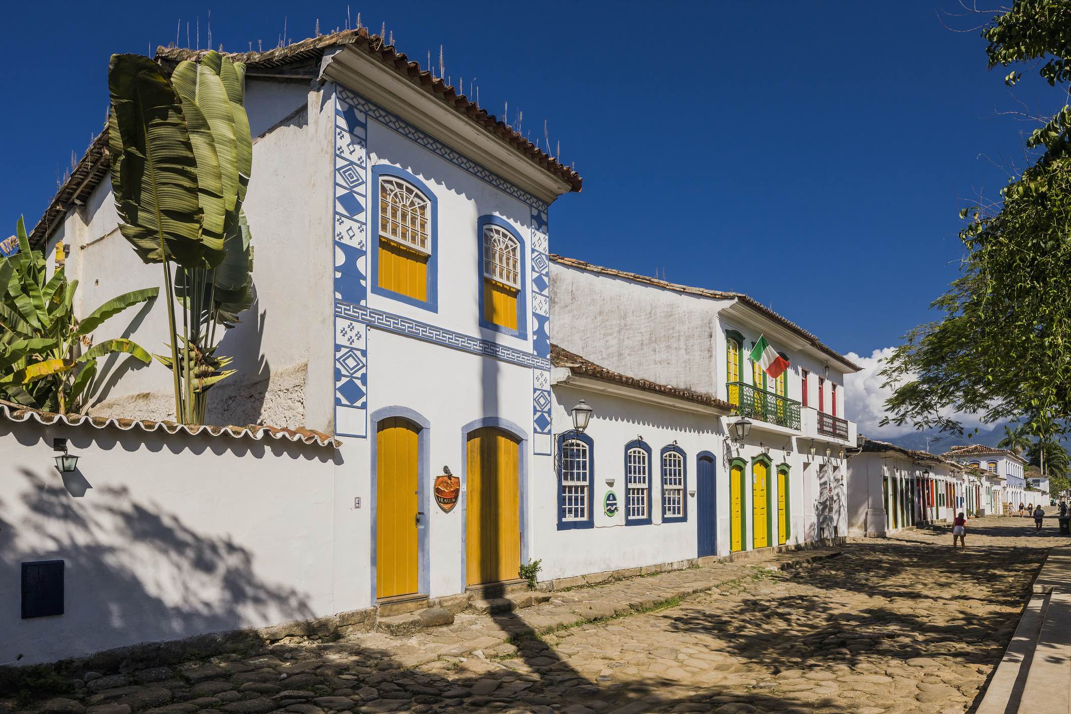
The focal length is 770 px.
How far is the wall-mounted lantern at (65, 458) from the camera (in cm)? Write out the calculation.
Endpoints: (62, 438), (68, 472)
Physical size ≈ 26.5 cm
Size in pixels = √((68 − 62)² + (472 − 438)²) = 35 px
Depth = focal length × physical size / size in pixels = 770 × 26.5 / 35 = 583.0 cm
